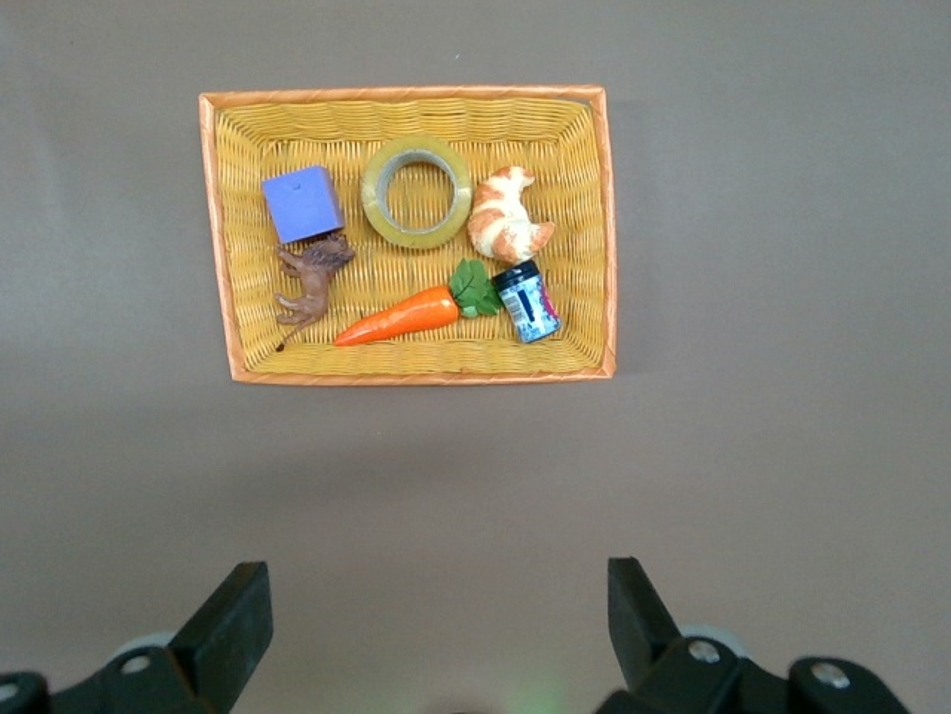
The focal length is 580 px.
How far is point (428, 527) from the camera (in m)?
0.668
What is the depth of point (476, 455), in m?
0.658
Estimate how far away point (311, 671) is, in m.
0.689
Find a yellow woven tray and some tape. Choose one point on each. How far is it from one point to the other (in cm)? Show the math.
Yellow woven tray: pixel (550, 130), depth ≈ 59.1 cm
Tape: pixel (407, 149), depth ≈ 56.7 cm
Gap in the image plane ≈ 14.7 cm
Depth gap = 59.1 − 56.7 = 2.4 cm
Total distance = √(gap in the image plane² + depth gap²) = √(14.7² + 2.4²) = 14.9 cm
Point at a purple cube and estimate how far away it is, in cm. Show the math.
Location: (302, 197)
Edges: (271, 213), (334, 194)
Apparent size = √((334 − 271)² + (213 − 194)²) = 66 px
Actual size ≈ 6.4 cm
Distance = focal length × actual size ÷ apparent size = 580 × 6.4 ÷ 66 = 56.2 cm
